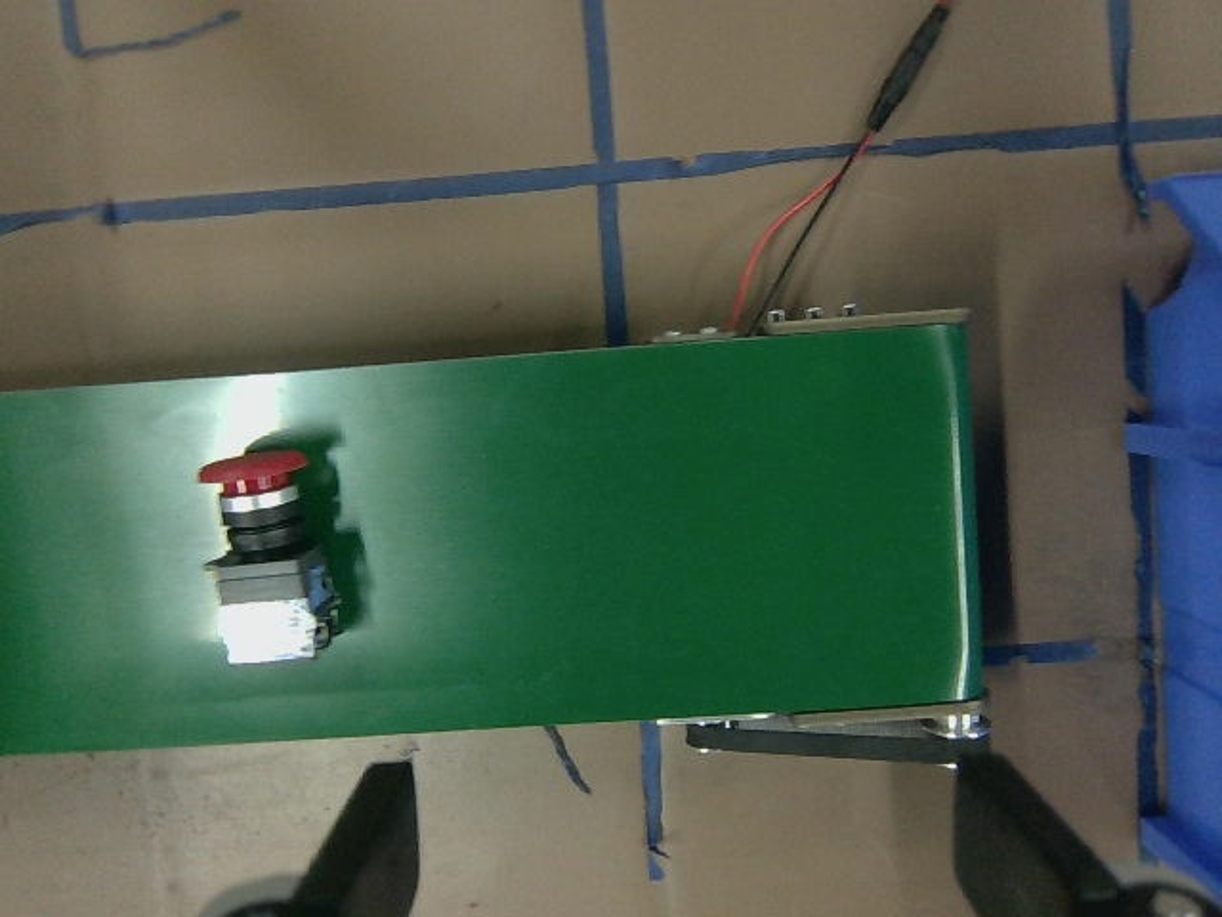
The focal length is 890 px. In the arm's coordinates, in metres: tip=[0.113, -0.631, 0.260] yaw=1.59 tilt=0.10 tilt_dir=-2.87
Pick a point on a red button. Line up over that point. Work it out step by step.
Red button: pixel (256, 472)
Going straight down, the gripper lands at: (658, 593)
Error right in the image ≈ -0.152 m
Error up in the image ≈ 0.053 m
Image right, in the arm's axes = (cos(yaw), sin(yaw)) = (cos(1.59), sin(1.59)) = (-0.019, 1.000)
Image up, in the arm's axes = (-sin(yaw), cos(yaw)) = (-1.000, -0.019)
Move = error right · image right + error up · image up = -0.152 · (-0.019, 1.000) + 0.053 · (-1.000, -0.019) = (-0.050, -0.153) m
Goal = tip + move = (0.113, -0.631) + (-0.050, -0.153) = (0.063, -0.784) m
Length of the move = √((-0.050)² + (-0.153)²) = 0.161 m
Lined up already (within 0.02 m)? 0.161 ≥ 0.02, so no
